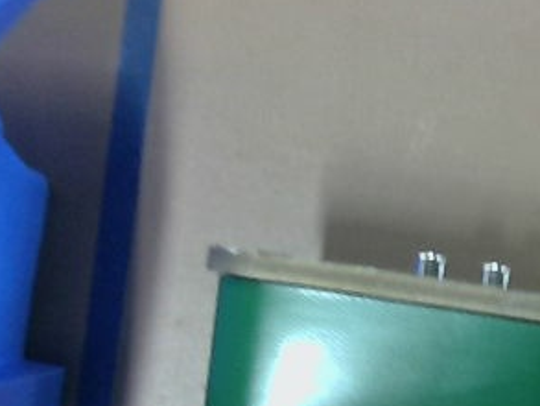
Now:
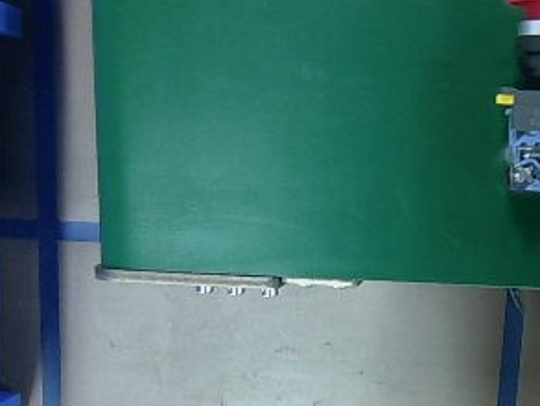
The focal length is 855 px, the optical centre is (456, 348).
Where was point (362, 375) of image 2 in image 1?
out of view
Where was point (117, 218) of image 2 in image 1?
out of view
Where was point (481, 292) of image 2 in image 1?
out of view
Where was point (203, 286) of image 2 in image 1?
out of view
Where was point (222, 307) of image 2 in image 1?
out of view
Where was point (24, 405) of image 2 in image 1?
out of view
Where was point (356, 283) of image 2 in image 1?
out of view
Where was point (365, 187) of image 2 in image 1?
out of view
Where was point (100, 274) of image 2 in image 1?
out of view
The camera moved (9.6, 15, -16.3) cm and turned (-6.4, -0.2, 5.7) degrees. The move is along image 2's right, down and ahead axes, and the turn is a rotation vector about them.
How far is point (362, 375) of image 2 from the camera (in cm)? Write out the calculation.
Match in image 1: out of view, so can't triangulate
Estimated depth ≈ 45.0 cm
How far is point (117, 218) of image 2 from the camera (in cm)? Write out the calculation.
Match in image 1: out of view, so can't triangulate
Estimated depth ≈ 36.0 cm
